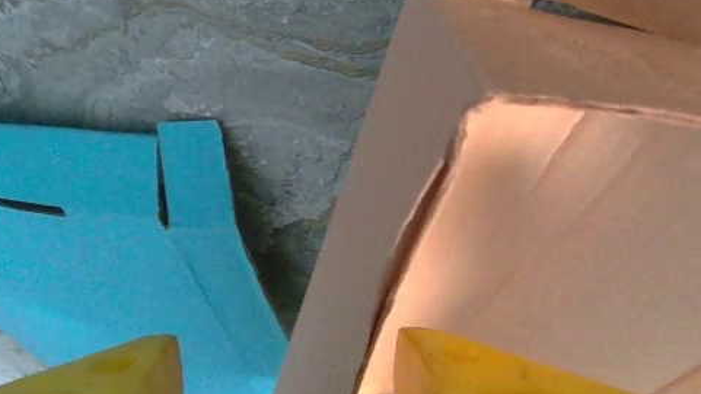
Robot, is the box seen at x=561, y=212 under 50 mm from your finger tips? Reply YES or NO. NO
